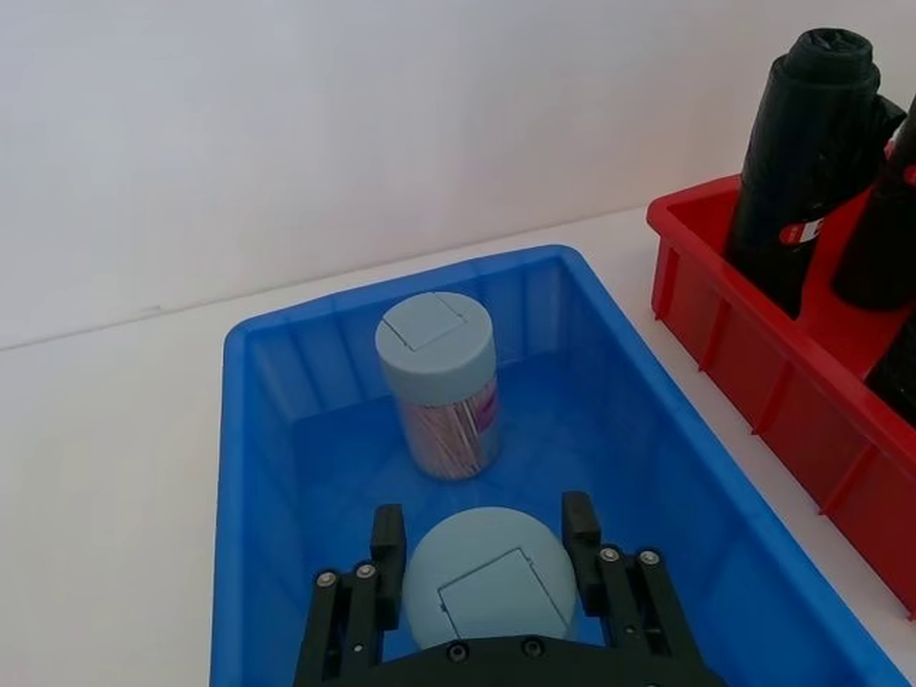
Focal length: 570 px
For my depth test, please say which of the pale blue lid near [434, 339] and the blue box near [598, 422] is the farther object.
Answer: the blue box
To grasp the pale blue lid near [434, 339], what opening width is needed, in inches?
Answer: 1.8 in
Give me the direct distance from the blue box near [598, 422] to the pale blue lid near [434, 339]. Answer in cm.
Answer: 10.8 cm
